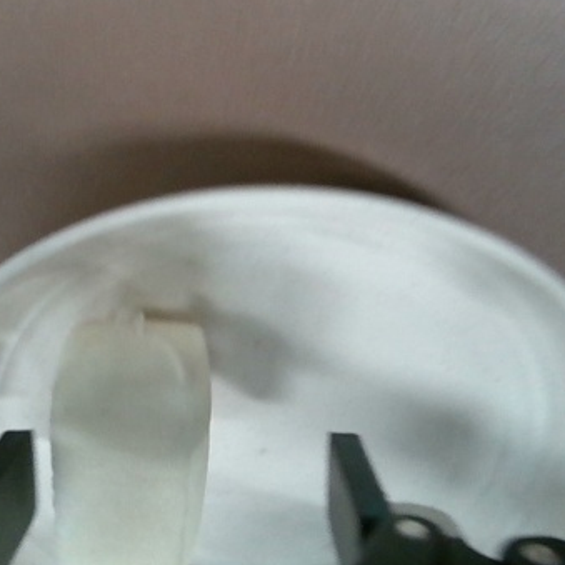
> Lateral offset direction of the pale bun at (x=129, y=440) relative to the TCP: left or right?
left
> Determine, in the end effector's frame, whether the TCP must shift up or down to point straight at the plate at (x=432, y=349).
up
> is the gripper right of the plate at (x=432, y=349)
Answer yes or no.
no
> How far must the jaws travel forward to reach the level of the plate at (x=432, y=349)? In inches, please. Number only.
0.5
